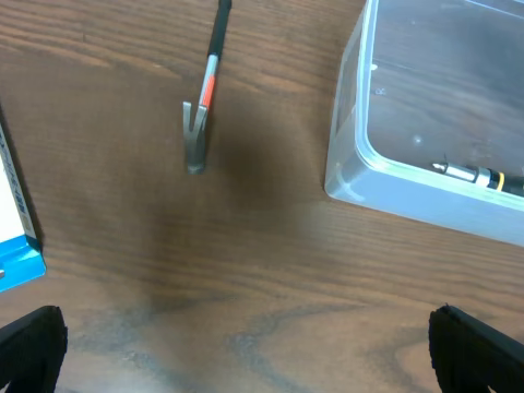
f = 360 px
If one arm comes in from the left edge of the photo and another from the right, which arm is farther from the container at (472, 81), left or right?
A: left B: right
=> A
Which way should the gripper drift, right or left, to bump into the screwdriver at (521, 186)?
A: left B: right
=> B
